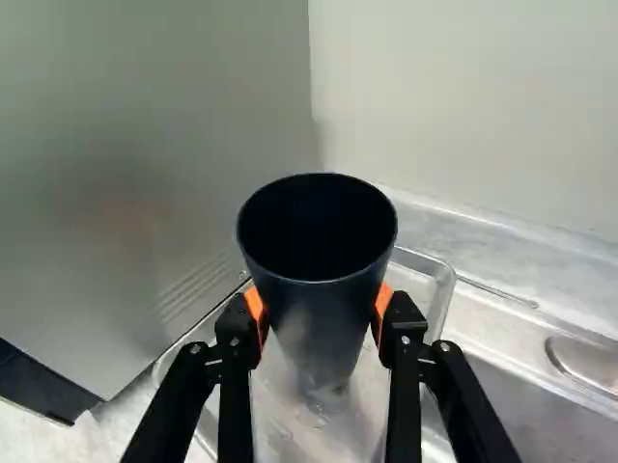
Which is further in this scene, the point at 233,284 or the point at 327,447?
the point at 233,284

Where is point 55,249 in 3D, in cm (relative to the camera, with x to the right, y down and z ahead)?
(-16.5, 0.6, 14.1)

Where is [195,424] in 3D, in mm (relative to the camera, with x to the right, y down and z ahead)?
(-58, 88, 108)

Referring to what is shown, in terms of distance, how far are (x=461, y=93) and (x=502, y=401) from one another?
13.41 inches

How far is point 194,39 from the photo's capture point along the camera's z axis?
0.17 meters

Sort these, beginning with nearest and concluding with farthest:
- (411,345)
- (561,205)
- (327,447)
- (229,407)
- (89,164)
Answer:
(229,407), (411,345), (89,164), (327,447), (561,205)

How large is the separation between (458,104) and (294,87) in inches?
7.69

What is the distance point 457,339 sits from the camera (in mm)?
274

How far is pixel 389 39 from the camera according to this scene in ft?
0.91

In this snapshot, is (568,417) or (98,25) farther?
(568,417)

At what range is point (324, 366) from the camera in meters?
0.15

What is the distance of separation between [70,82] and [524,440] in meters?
0.45

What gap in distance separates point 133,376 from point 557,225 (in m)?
0.50

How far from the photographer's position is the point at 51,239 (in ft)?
0.45

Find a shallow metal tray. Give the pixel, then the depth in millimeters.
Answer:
(441, 281), 324 millimeters

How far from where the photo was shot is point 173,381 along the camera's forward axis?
4.04 inches

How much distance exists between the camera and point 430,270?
34.0cm

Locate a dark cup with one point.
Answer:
(323, 310)

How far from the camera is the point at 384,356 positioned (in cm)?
13.1
